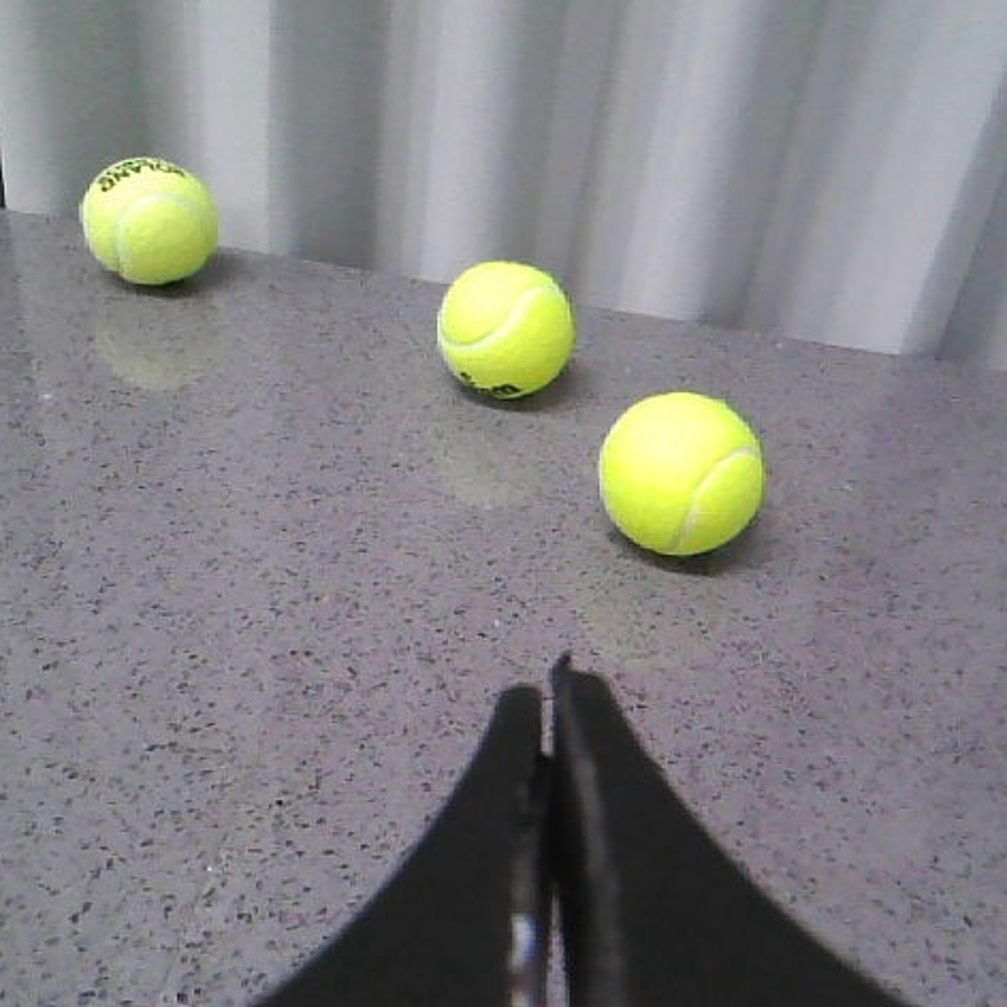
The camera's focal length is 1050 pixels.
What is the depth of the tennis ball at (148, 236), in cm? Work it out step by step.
True size ≈ 6.5 cm
Edge pixels: (148, 158), (148, 284)
Apparent size = 284 − 158 = 126 px
Depth = focal length × true size ÷ apparent size = 1050 × 6.5 ÷ 126 = 54.2 cm
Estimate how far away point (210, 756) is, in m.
0.317
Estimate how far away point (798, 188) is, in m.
0.631
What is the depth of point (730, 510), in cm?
40.9
